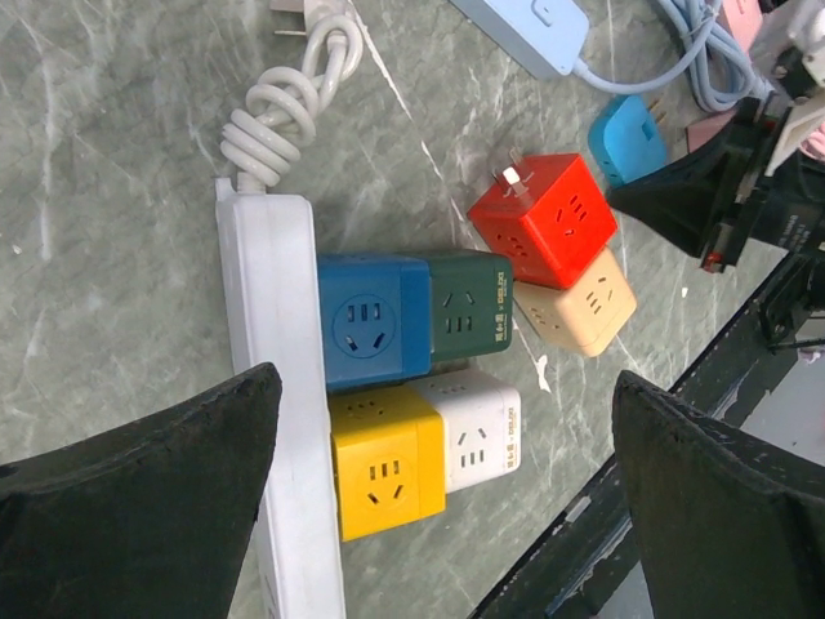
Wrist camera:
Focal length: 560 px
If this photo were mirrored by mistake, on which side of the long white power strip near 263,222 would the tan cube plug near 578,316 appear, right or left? left
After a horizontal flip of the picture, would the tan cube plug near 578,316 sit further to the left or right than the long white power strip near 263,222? left
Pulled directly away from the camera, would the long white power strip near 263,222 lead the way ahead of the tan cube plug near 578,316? no
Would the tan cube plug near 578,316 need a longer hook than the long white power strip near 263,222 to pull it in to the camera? yes
